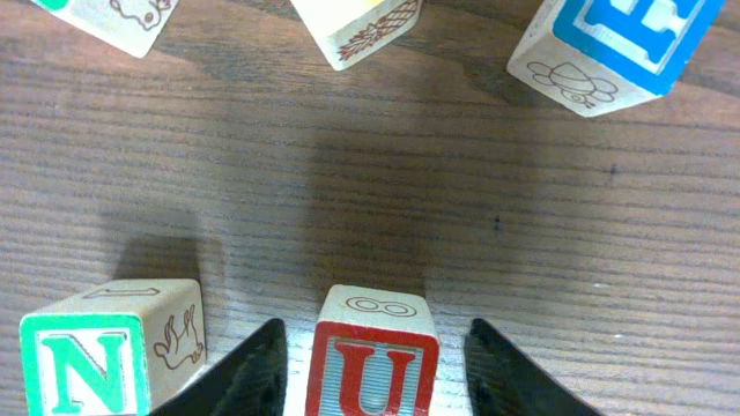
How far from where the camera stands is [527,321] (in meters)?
0.118

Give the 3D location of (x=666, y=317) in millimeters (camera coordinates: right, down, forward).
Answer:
(93, 34, 118)

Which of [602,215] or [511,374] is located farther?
[602,215]

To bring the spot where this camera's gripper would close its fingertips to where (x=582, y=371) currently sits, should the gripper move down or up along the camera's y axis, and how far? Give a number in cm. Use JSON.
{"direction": "down", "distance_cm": 1.9}

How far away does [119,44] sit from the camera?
0.338ft

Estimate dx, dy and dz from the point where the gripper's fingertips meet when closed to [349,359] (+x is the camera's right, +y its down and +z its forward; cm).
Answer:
(-0.4, 0.1, -1.0)

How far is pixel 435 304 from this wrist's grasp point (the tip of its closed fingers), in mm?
31

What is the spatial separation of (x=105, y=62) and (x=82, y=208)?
0.046 meters

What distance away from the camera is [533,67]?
101mm

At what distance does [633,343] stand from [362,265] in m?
0.090

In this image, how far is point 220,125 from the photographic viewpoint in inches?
4.50

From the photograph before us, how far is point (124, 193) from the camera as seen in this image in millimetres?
116

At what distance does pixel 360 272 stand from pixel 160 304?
5.6 cm

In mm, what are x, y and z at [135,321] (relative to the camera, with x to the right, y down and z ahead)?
(-57, 27, 89)

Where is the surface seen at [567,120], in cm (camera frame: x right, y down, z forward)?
(5.9, -2.7, 11.3)

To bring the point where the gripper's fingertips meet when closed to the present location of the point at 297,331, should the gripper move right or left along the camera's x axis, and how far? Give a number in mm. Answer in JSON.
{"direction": "left", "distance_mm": 23}

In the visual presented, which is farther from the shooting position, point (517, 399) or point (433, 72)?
point (433, 72)

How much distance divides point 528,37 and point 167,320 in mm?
123

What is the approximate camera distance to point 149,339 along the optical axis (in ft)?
0.301

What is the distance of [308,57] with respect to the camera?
11.2 cm

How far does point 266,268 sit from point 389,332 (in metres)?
0.050

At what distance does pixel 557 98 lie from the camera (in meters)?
0.110

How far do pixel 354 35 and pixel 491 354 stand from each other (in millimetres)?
78

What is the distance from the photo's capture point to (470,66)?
4.41 inches
